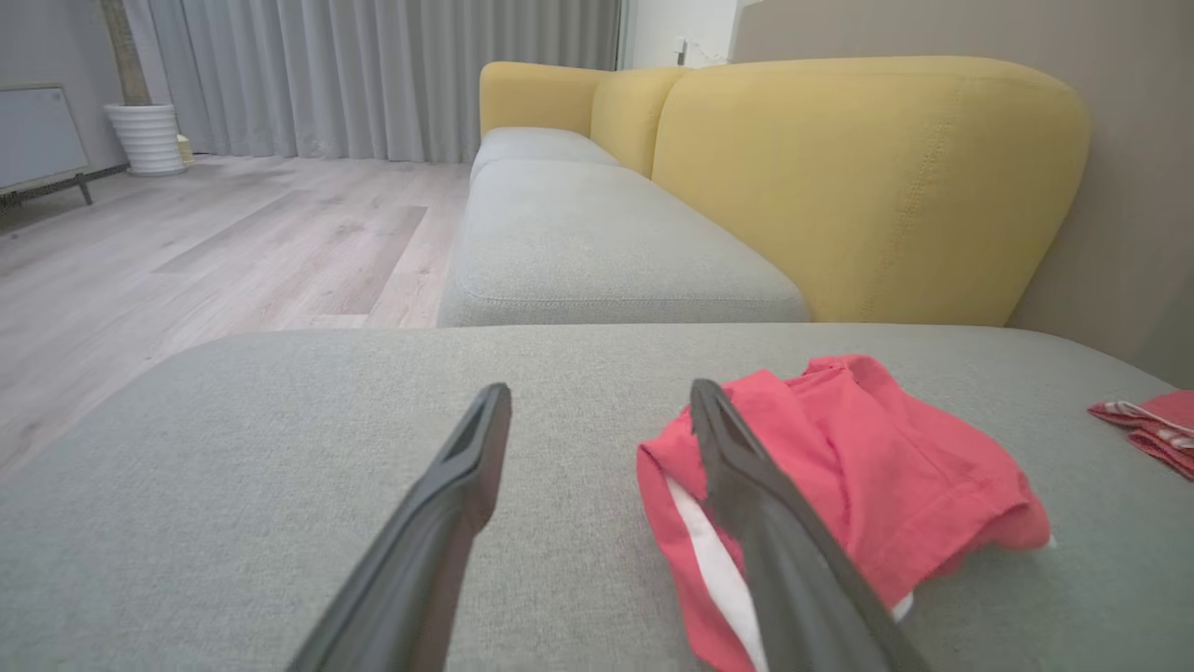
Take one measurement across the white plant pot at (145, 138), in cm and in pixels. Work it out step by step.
Real span: about 28.4 cm
Edge pixels: (121, 143), (176, 132)
Span in the image = sqrt((176 - 121)^2 + (143 - 132)^2) = 56 px
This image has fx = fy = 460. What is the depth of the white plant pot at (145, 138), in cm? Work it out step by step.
Distance from the camera = focal length * real span / span in the image = 460 * 28.4 / 56 = 233.3 cm
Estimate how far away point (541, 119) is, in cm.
262.9
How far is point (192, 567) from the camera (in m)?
0.21
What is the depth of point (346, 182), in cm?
261.8
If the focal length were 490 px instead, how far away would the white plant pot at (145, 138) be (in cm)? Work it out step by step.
Distance from the camera = focal length * real span / span in the image = 490 * 28.4 / 56 = 248.5 cm
